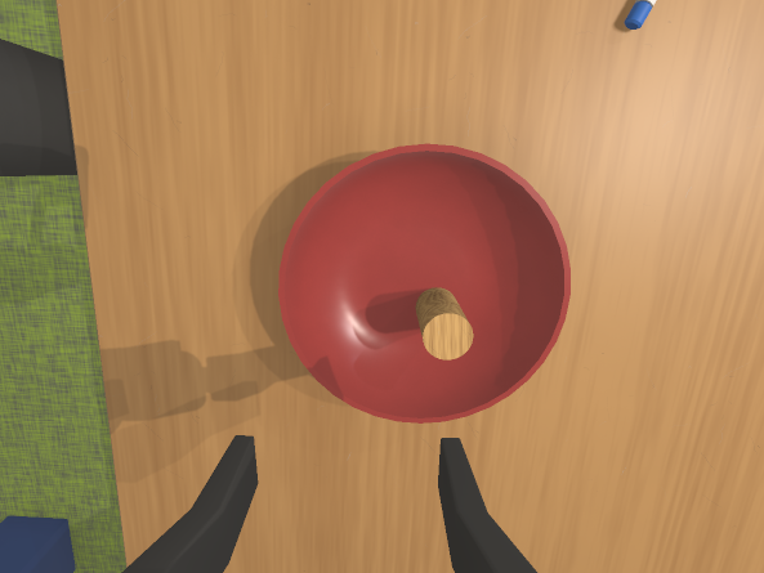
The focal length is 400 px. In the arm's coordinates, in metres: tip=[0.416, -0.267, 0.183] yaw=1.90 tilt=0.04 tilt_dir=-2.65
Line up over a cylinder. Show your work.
Cylinder: at (443, 325)
Where the gripper would land: (360, 348)
Error right in the picture ≈ 0.039 m
Error up in the picture ≈ 0.029 m
Picture right, in the arm's axes = (cos(yaw), sin(yaw)) = (cos(1.90), sin(1.90)) = (-0.323, 0.946)
Picture up, in the arm's axes = (-sin(yaw), cos(yaw)) = (-0.946, -0.323)
Move = error right × picture right + error up × picture up = 0.039 × (-0.323, 0.946) + 0.029 × (-0.946, -0.323) = (-0.040, 0.028) m
Goal = tip + move = (0.416, -0.267) + (-0.040, 0.028) = (0.376, -0.239) m
Length of the move = √((-0.040)² + 0.028²) = 0.049 m
Lined up before the move (within 0.02 m)? 0.049 ≥ 0.02, so no
